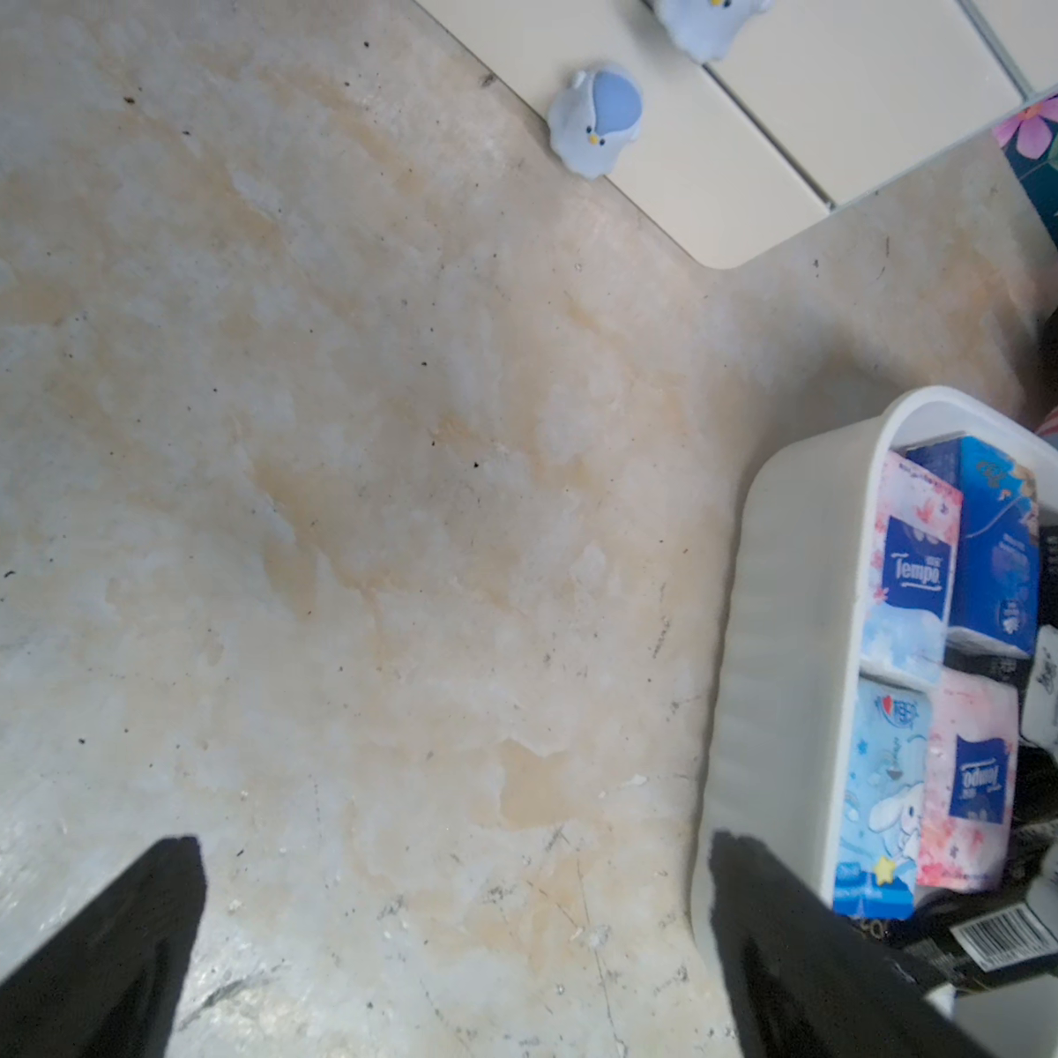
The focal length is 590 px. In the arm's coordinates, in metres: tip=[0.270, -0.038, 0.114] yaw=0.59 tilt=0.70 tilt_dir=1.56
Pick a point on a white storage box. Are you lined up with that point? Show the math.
White storage box: at (797, 597)
Going straight down, the gripper lands at: (333, 731)
Error right in the image ≈ 0.154 m
Error up in the image ≈ 0.038 m
Image right, in the arm's axes = (cos(yaw), sin(yaw)) = (cos(0.59), sin(0.59)) = (0.831, 0.556)
Image up, in the arm's axes = (-sin(yaw), cos(yaw)) = (-0.556, 0.831)
Move = error right × image right + error up × image up = 0.154 × (0.831, 0.556) + 0.038 × (-0.556, 0.831) = (0.107, 0.117) m
New position = tip + move = (0.270, -0.038) + (0.107, 0.117) = (0.377, 0.079) m
Length of the move = √(0.107² + 0.117²) = 0.159 m
Lined up (within 0.02 m)? 0.159 ≥ 0.02, so no
